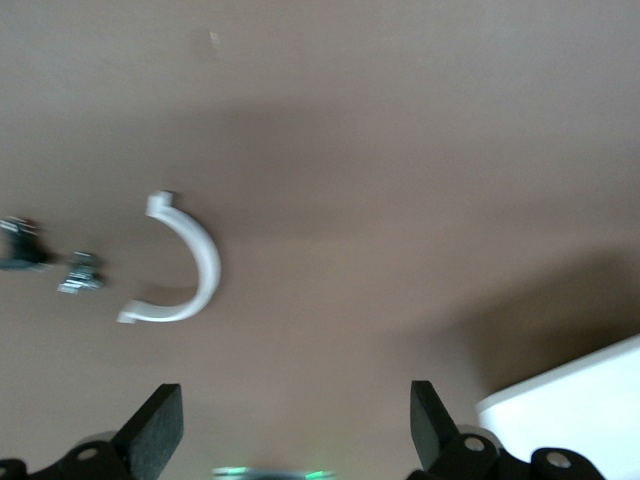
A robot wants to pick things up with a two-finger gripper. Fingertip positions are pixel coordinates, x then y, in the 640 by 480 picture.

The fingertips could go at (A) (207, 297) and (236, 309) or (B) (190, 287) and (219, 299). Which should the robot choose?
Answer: B

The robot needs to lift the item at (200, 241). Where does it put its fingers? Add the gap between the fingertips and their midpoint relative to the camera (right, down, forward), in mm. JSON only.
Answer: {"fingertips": [[194, 275], [223, 286]], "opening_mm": 40, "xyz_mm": [-147, 47, 498]}

